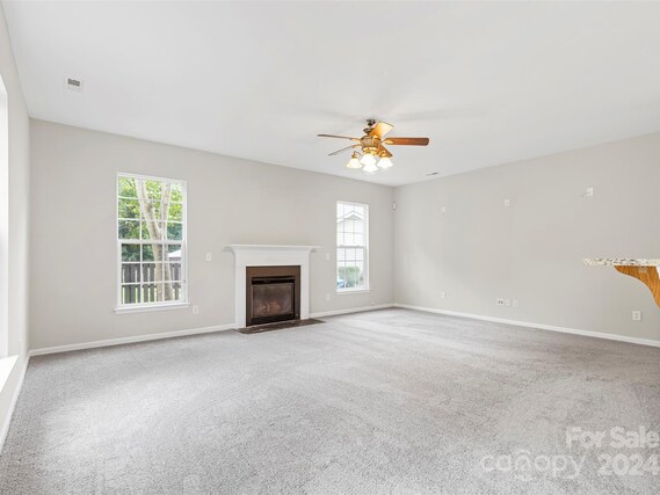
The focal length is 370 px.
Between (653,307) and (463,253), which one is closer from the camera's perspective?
(653,307)

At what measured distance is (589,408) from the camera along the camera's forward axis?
9.44 ft

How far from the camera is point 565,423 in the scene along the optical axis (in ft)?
8.57

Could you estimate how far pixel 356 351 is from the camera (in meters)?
4.40

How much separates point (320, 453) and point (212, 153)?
4630 millimetres

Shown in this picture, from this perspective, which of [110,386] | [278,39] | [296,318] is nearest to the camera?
[278,39]

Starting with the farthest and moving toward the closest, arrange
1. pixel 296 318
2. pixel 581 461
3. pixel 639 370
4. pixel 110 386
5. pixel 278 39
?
1. pixel 296 318
2. pixel 639 370
3. pixel 110 386
4. pixel 278 39
5. pixel 581 461

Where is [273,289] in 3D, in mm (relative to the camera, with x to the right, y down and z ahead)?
(-967, 703, 6166)

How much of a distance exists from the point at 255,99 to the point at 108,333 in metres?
3.42

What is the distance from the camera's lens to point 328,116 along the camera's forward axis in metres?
4.09

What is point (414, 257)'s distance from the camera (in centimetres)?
784

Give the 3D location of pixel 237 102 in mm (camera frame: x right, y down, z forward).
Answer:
(-957, -1486, 3737)

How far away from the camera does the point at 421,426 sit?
2518 mm

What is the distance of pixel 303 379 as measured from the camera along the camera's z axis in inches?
134

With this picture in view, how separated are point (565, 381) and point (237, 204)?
15.5ft

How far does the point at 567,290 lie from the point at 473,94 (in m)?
3.64

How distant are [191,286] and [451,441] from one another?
4101 millimetres

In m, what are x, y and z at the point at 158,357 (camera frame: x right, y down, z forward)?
(-1.93, 1.24, 4.06)

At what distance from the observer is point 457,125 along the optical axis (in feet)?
14.5

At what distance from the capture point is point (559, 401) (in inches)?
118

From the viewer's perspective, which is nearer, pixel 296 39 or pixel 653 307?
pixel 296 39

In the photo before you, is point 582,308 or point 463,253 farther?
point 463,253

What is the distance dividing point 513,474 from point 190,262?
4534mm
